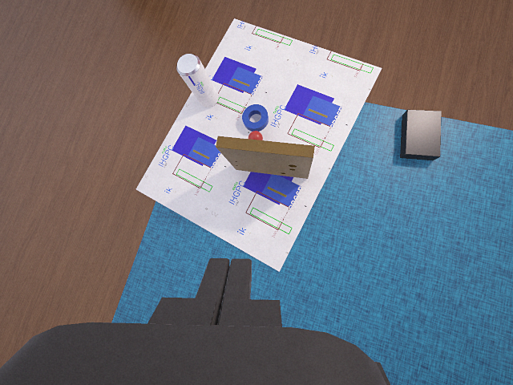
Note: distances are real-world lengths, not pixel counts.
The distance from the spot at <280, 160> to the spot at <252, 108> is 21 cm.
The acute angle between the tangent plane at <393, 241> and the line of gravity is 90°.
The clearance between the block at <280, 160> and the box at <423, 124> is 20 cm.
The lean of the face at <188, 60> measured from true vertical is 90°.
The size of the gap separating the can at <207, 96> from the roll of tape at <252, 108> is 8 cm.
